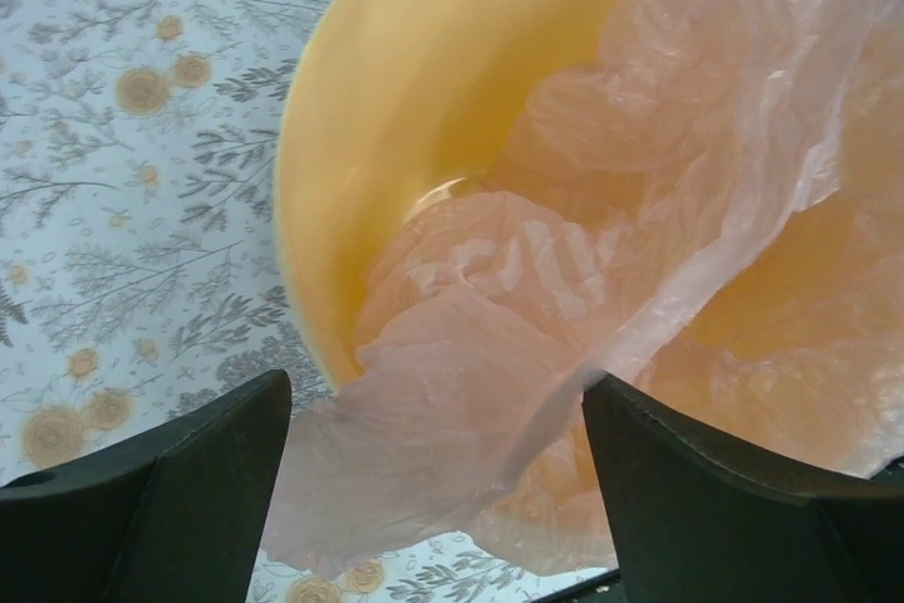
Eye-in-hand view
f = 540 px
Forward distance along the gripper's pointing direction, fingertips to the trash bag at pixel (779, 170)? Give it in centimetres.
7.4 cm.

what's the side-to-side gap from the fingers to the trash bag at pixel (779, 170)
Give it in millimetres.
Right: 117 mm.

